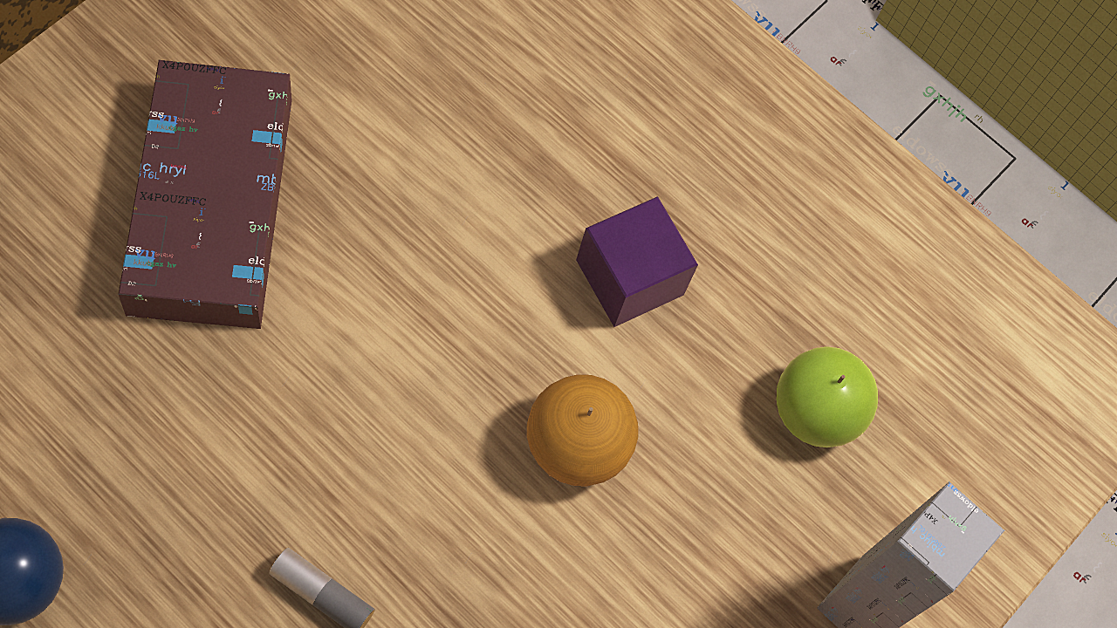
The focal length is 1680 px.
<question>From this vantage point, how far off is the box seen at [207, 195]? Use a full sentence.</question>
<answer>The estimated depth of the box seen at [207, 195] from the camera is 114.8 cm.</answer>
<question>Guess how far the battery seen at [320, 590] is from the lens. Use a full sentence.</question>
<answer>In camera coordinates, the battery seen at [320, 590] has a depth of 107.7 cm.</answer>
<question>What distance separates the spot at pixel [613, 402] from the box seen at [207, 195]? Use a full sentence.</question>
<answer>The spot at pixel [613, 402] and the box seen at [207, 195] are 31.3 cm apart.</answer>
<question>I need to know which of the spot at pixel [1004, 61] and the block seen at [635, 261] is farther from the camera. Use a full sentence.</question>
<answer>Of the spot at pixel [1004, 61] and the block seen at [635, 261], the more remote from the camera is the spot at pixel [1004, 61].</answer>
<question>What is the true 3D distance from the block seen at [635, 261] to the battery seen at [320, 590]? Use a full sentence.</question>
<answer>The direct distance between the block seen at [635, 261] and the battery seen at [320, 590] works out to 30.5 cm.</answer>
<question>Not the pixel distance, the real one: how far is the spot at pixel [608, 623] from the spot at pixel [835, 452]? Use a full sentence.</question>
<answer>distance from the spot at pixel [608, 623] to the spot at pixel [835, 452] is roughly 20.4 cm</answer>
<question>what is distance of the spot at pixel [223, 409] to the camera
Use a full sentence.</question>
<answer>The camera sees the spot at pixel [223, 409] at a depth of 113.6 cm.</answer>
